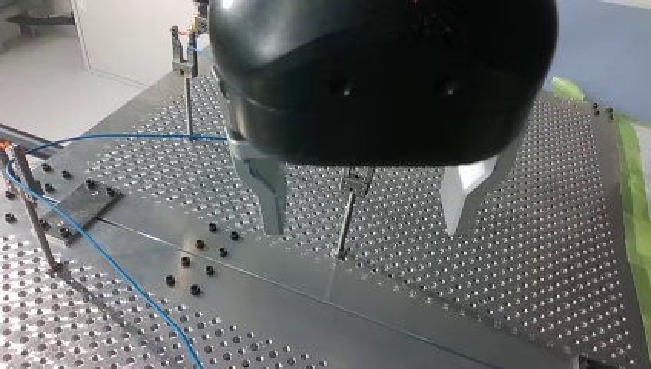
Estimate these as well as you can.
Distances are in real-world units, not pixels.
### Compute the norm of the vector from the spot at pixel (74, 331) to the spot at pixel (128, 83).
177.3 cm

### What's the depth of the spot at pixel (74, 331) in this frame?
46.0 cm

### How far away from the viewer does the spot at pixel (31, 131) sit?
170.0 cm

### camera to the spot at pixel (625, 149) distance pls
87.1 cm

